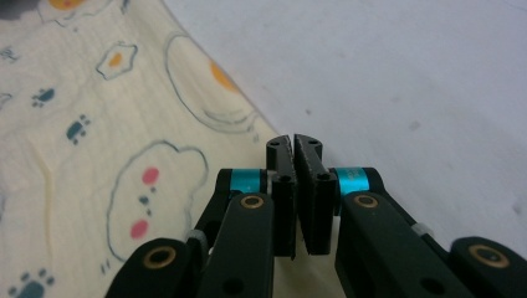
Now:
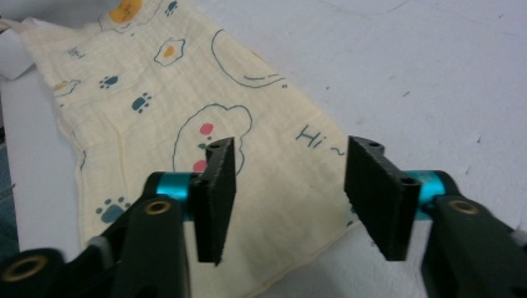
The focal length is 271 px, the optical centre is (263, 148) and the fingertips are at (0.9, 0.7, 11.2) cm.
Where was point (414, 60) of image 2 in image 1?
[429, 71]
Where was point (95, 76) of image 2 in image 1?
[28, 89]
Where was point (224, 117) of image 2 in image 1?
[174, 161]
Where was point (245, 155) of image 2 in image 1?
[193, 218]
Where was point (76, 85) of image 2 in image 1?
[6, 101]
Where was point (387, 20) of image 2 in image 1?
[394, 6]
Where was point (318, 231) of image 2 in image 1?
out of view
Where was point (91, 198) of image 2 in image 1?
[4, 271]
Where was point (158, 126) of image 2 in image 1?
[95, 165]
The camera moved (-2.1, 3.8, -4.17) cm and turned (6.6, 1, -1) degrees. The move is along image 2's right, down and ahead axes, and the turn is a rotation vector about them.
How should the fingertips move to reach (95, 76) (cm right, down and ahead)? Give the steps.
Match in image 1: (28, 89)
Lens distortion: small
Corrected for the turn = (28, 89) rotated by (-6.6, -1, 1) degrees = (25, 116)
Parallax in x = 25 - 95 = -70 px
Pixels from centre = 25 - 263 = -238 px
Depth = (focal length · move right - pixels from centre · move ahead) / parallax = (271 · (-2.1) - (-238) · (-4.17)) / (-70) = (-569.1 - 992.46) / (-70) = -1561.56 / (-70) = 22.3 cm
Right of the camera ≈ -14.0 cm
Down from the camera ≈ -6.0 cm
Offset = (right, down, depth) - fingertips = (-14.0, -6.0, 22.3) - (0.9, 0.7, 11.2) = (-14.9, -6.7, 11.1) cm
If I closed now, would that point be between the fingertips? no
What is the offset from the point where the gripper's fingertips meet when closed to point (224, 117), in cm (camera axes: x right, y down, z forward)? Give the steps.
Match in image 1: (174, 161)
Lens distortion: small
Corrected for the turn = (174, 161) rotated by (-6.6, -1, 1) degrees = (167, 191)
Parallax in y = 191 - 117 = 74 px
Pixels from centre = 191 - 148 = 43 px
Depth = (focal length · move down - pixels from centre · move ahead) / parallax = (271 · 3.8 - 43 · (-4.17)) / 74 = (1029.8 - (-179.31)) / 74 = 1209.11 / 74 = 16.3 cm
Right of the camera = (x - centre x) · depth / focal length = (224 - 263) · 16.3 / 271 = -2.3 cm
Down from the camera = (y - centre y) · depth / focal length = (117 - 148) · 16.3 / 271 = -1.9 cm
Offset = (right, down, depth) - fingertips = (-2.3, -1.9, 16.3) - (0.9, 0.7, 11.2) = (-3.2, -2.6, 5.1) cm
If I closed now, would that point be between the fingertips? no
